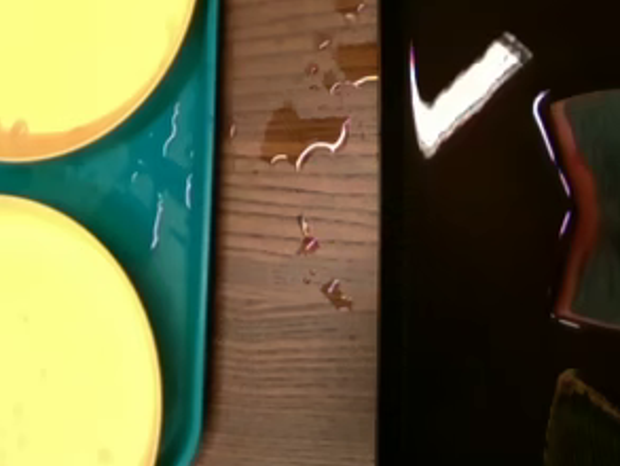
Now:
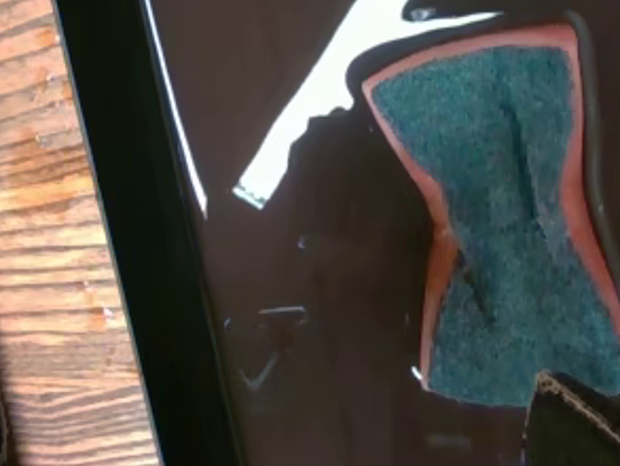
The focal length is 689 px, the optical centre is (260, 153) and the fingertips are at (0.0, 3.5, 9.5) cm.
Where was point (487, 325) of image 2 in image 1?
out of view
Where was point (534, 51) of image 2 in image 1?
out of view
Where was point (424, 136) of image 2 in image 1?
[595, 139]
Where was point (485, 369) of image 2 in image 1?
[616, 298]
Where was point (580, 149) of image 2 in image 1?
out of view
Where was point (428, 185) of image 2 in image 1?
[584, 173]
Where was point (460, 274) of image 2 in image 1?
[603, 232]
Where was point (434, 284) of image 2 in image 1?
[582, 238]
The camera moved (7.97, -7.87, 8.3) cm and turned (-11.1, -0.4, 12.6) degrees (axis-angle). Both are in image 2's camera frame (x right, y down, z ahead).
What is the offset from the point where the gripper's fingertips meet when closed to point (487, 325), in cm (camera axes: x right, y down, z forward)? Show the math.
In image 1: out of view, so can't triangulate
Depth by eye: about 17.0 cm
Right of the camera = (x - centre x) * depth / focal length = (487 - 260) * 17.0 / 689 = 5.6 cm
Down from the camera = (y - centre y) * depth / focal length = (325 - 153) * 17.0 / 689 = 4.2 cm
From the fingertips = (right, down, depth) - fingertips = (5.6, 4.2, 17.0) - (0.0, 3.5, 9.5) = (5.6, 0.7, 7.5) cm
Between the fingers? no
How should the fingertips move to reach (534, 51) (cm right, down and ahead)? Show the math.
In image 1: out of view, so can't triangulate
Depth by eye: about 15.8 cm
Right of the camera = (x - centre x) * depth / focal length = (534 - 260) * 15.8 / 689 = 6.3 cm
Down from the camera = (y - centre y) * depth / focal length = (51 - 153) * 15.8 / 689 = -2.3 cm
From the fingertips = (right, down, depth) - fingertips = (6.3, -2.3, 15.8) - (0.0, 3.5, 9.5) = (6.3, -5.8, 6.3) cm
Between the fingers? no
